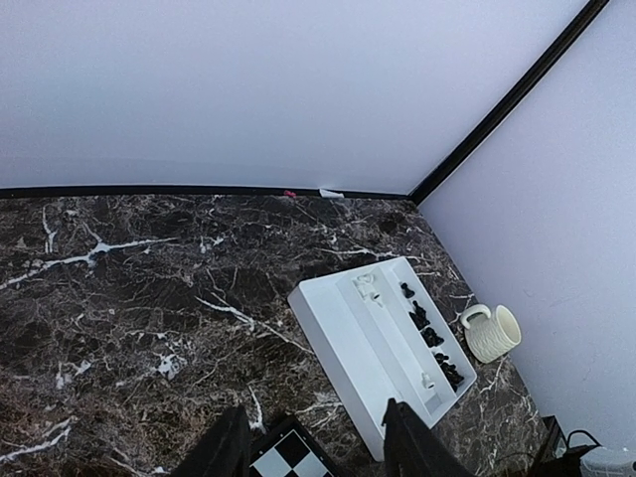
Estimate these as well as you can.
The white tray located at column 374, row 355 sits 18.5 inches from the camera.
To line up with the white tray, the gripper must shift right.
